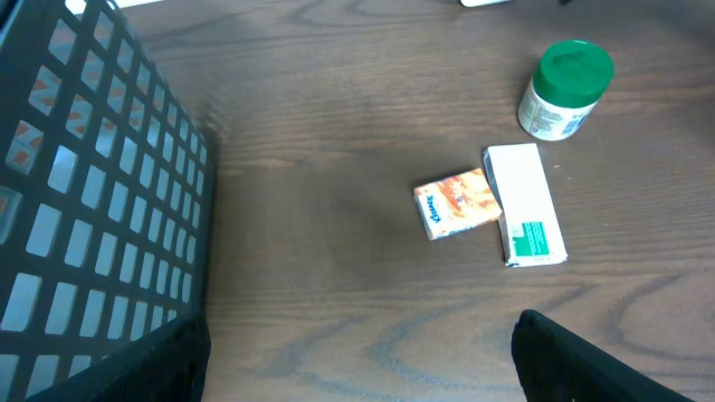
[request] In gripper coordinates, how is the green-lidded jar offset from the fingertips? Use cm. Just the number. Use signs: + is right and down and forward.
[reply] [+20.2, -3.2, +28.8]
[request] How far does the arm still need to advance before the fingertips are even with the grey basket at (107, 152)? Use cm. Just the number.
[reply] 15.7
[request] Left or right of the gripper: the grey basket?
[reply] left
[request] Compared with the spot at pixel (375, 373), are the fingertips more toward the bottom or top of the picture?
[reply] top
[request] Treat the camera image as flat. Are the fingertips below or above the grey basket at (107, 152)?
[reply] below
